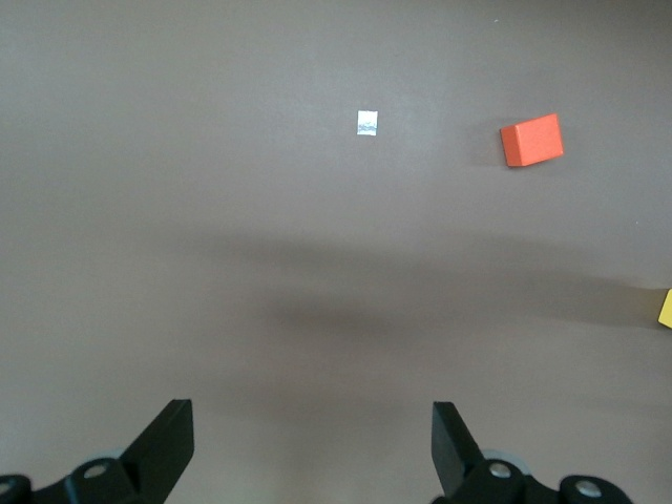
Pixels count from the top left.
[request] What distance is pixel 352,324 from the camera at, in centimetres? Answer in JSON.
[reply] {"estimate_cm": 57.0}
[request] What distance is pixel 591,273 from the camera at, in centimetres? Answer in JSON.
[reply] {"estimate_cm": 54.7}
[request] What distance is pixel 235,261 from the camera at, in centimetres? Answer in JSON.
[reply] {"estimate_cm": 55.4}
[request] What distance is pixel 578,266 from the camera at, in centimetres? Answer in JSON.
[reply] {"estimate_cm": 54.5}
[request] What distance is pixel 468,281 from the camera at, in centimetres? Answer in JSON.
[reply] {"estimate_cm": 55.3}
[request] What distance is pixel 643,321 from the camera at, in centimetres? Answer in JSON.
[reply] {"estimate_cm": 56.0}
